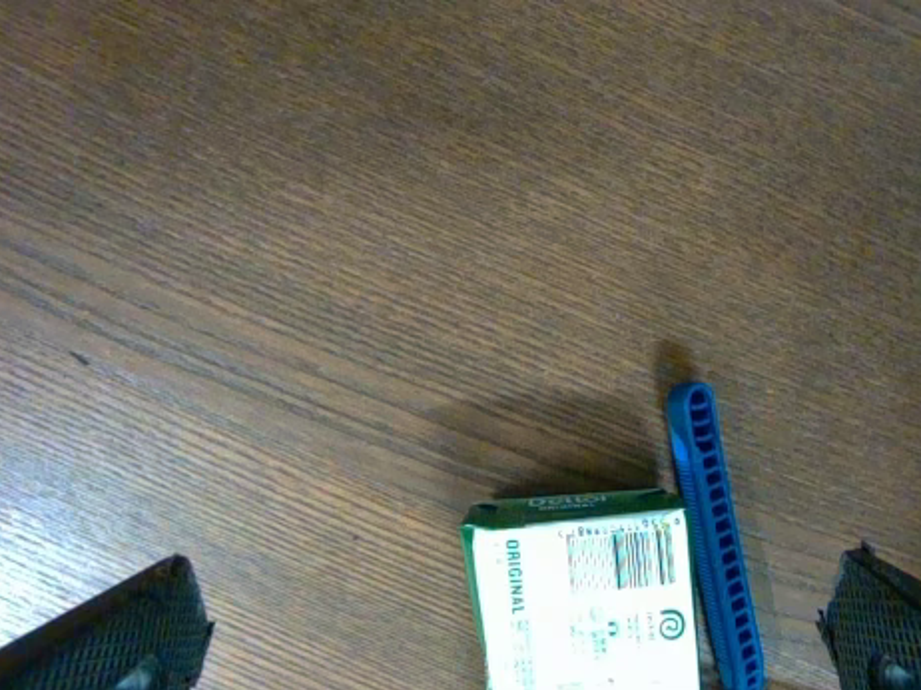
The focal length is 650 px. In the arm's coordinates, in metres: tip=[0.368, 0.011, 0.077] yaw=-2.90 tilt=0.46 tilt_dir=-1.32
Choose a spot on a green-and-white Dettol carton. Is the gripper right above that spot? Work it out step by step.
Green-and-white Dettol carton: at (581, 577)
Where the gripper would land: (519, 480)
Offset right in the image ~ 0.015 m
Offset up in the image ~ -0.018 m
Image right, in the arm's axes = (cos(yaw), sin(yaw)) = (cos(-2.90), sin(-2.90)) = (-0.971, -0.239)
Image up, in the arm's axes = (-sin(yaw), cos(yaw)) = (0.239, -0.971)
Move = offset right * image right + offset up * image up = 0.015 * (-0.971, -0.239) + (-0.018) * (0.239, -0.971) = (-0.019, 0.014) m
Target = tip + move = (0.368, 0.011) + (-0.019, 0.014) = (0.349, 0.025) m
Length of the move = sqrt((-0.019)**2 + 0.014**2) = 0.024 m
Lined up (within 0.02 m)? 0.024 >= 0.02, so no
